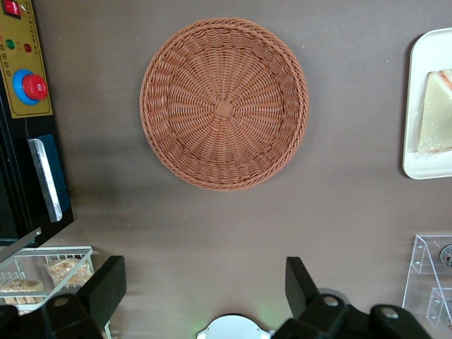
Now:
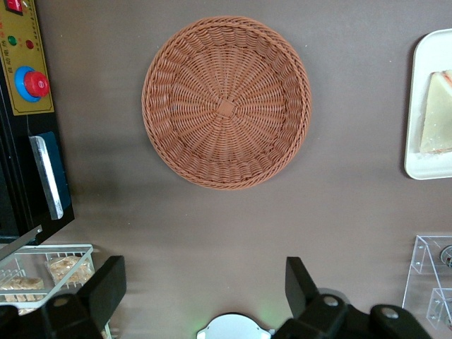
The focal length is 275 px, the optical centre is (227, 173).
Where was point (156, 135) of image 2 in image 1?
[154, 137]
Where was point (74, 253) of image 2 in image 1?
[74, 255]
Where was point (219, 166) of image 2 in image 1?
[217, 167]
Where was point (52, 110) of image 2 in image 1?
[51, 113]
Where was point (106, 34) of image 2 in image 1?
[104, 37]
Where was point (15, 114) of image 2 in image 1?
[13, 117]
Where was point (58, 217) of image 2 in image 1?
[58, 219]
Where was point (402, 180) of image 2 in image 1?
[400, 180]
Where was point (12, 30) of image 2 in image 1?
[10, 33]
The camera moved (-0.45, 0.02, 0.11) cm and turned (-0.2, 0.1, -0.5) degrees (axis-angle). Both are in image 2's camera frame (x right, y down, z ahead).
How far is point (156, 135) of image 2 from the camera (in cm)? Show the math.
In image 1: (154, 137)
Lens distortion: small
Without the rotation = (154, 137) rotated by (0.2, -0.1, 0.5) degrees = (154, 135)
Parallax in x = 154 - 156 = -2 px, too small to triangulate
Estimated depth: about 50.0 cm
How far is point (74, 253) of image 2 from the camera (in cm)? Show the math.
In image 1: (74, 255)
Lens distortion: small
Without the rotation = (74, 255) rotated by (0.2, -0.1, 0.5) degrees = (73, 253)
Parallax in x = 73 - 74 = -1 px, too small to triangulate
Estimated depth: about 64.8 cm
